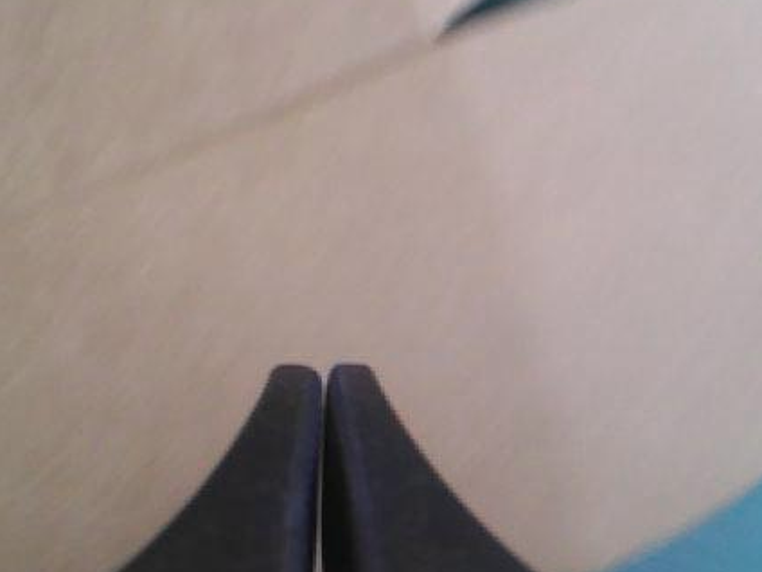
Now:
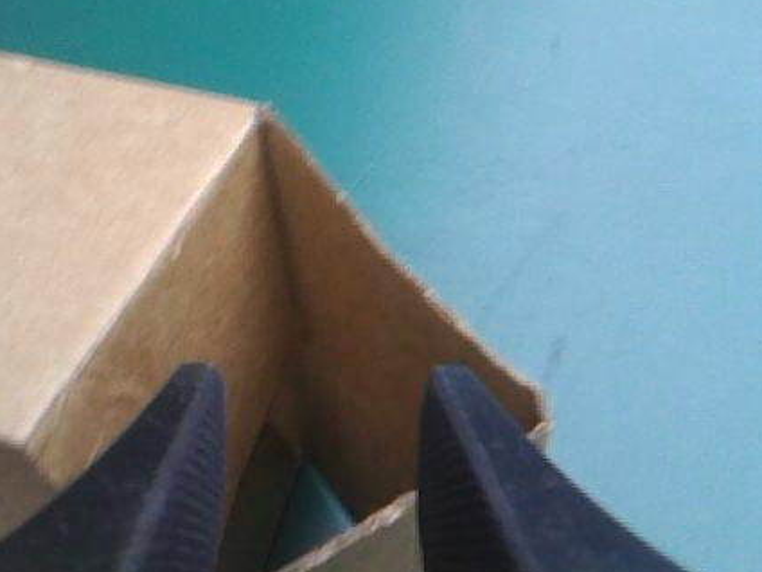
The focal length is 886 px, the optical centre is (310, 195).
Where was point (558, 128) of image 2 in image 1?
out of view
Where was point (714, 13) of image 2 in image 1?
out of view
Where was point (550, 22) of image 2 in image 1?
out of view
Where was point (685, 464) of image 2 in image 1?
out of view
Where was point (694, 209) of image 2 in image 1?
out of view
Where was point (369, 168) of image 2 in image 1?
out of view
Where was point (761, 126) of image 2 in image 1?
out of view
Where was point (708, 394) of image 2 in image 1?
out of view
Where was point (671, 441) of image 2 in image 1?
out of view
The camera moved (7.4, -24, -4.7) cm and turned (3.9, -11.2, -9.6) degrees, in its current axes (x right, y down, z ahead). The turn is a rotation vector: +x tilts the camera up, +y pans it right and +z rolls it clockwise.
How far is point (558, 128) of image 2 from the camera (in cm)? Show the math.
Same point in image 1: out of view, so can't triangulate
Estimated depth ≈ 39.4 cm
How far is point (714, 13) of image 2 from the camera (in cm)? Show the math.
Same point in image 1: out of view, so can't triangulate
Estimated depth ≈ 40.6 cm
